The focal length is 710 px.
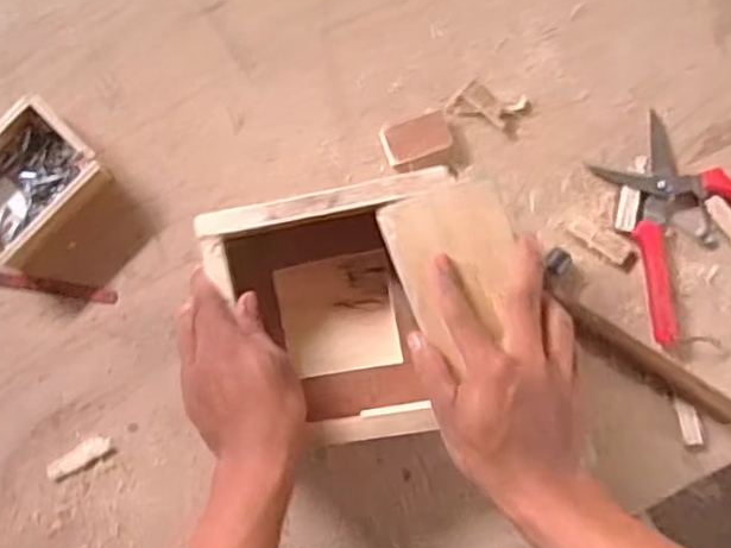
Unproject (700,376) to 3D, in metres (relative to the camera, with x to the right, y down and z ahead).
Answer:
(0.255, 0.083, 0.646)

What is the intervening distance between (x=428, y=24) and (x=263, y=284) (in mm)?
272

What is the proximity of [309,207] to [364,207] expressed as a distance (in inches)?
1.69

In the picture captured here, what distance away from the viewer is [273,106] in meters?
0.637

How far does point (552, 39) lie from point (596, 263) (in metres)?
0.195

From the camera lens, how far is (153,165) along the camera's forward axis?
0.611m

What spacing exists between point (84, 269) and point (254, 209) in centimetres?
18.7

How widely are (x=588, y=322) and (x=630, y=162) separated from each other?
13.9 cm

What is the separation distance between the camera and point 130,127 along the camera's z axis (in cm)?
60.7

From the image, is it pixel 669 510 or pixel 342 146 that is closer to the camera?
pixel 342 146

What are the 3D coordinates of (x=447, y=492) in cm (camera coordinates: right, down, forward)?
(6.3, 18.5, 62.9)

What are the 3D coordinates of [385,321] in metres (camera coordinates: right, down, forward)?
(0.012, 0.041, 0.623)

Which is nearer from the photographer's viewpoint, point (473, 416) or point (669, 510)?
point (473, 416)

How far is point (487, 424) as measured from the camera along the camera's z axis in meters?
0.501

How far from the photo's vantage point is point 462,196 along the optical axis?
566mm

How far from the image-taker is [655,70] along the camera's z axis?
0.678 m

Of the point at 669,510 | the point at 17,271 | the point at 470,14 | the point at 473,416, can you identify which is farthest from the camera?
the point at 669,510

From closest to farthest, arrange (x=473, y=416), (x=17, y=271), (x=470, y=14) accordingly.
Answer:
(x=473, y=416) < (x=17, y=271) < (x=470, y=14)

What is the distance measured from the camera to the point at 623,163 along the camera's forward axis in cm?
65.8

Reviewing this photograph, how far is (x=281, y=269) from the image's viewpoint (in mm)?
606

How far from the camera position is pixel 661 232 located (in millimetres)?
653

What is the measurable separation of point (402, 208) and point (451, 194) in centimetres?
3.7
